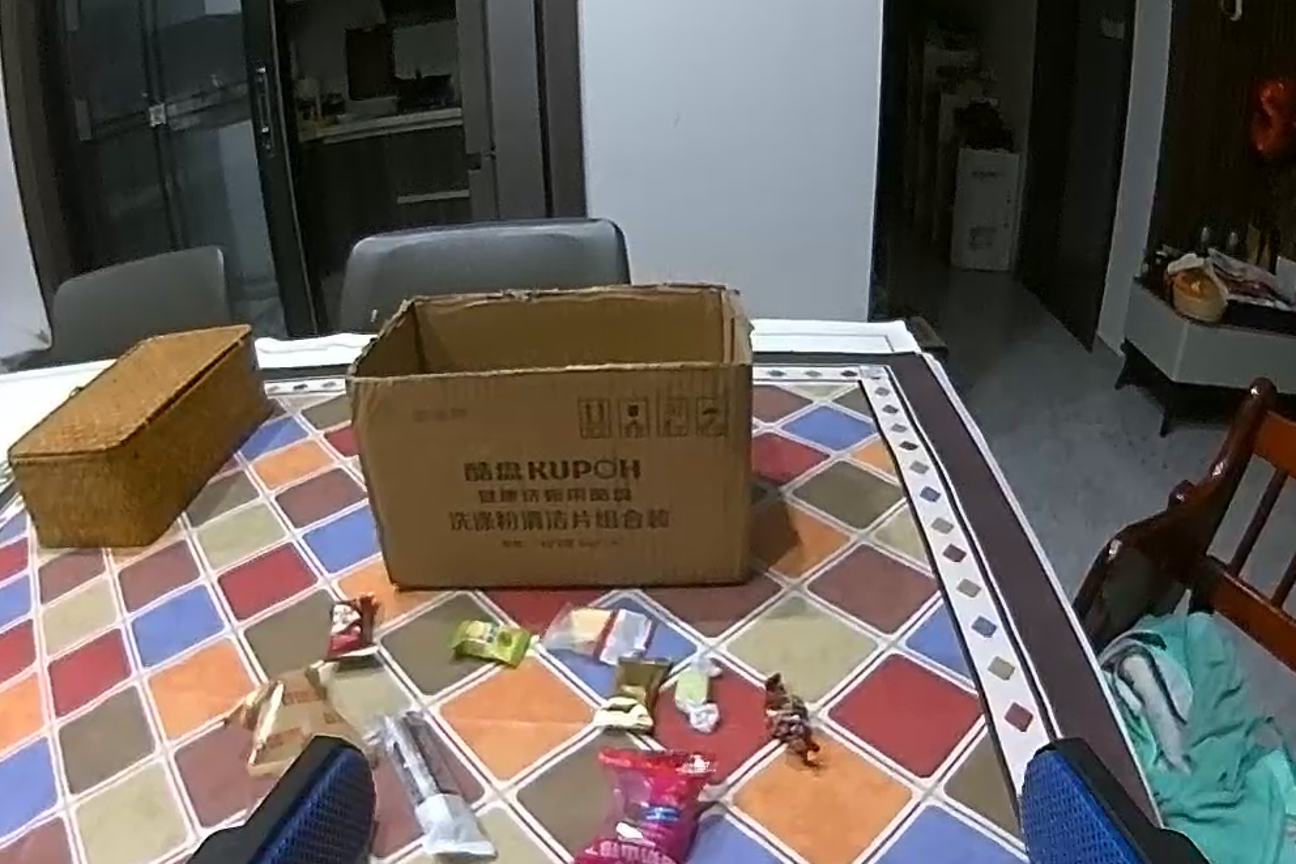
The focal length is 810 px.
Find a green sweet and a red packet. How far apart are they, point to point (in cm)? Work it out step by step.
Green sweet: pixel (491, 641), depth ~ 45.0 cm
Red packet: pixel (648, 828), depth ~ 32.5 cm
Offset in the image plane ~ 11.4 cm
Depth offset = 45.0 - 32.5 = 12.5 cm
Straight-line distance = sqrt(offset in the image plane**2 + depth offset**2) = sqrt(11.4**2 + 12.5**2) = 16.9 cm
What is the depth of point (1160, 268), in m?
2.183
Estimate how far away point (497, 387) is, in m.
0.424
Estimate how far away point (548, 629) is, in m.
0.475
